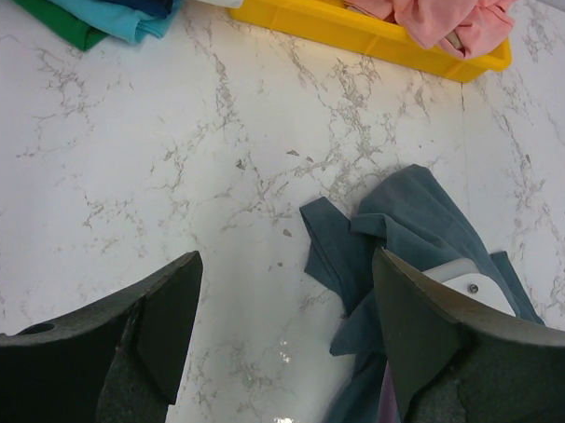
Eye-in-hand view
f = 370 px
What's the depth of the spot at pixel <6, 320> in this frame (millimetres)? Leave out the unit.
294

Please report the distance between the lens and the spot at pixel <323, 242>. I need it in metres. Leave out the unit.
0.383

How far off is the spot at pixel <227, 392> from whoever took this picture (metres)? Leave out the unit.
0.326

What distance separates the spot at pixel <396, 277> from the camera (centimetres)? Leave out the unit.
11.5

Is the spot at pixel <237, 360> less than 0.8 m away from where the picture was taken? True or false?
true

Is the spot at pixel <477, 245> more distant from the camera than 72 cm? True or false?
false

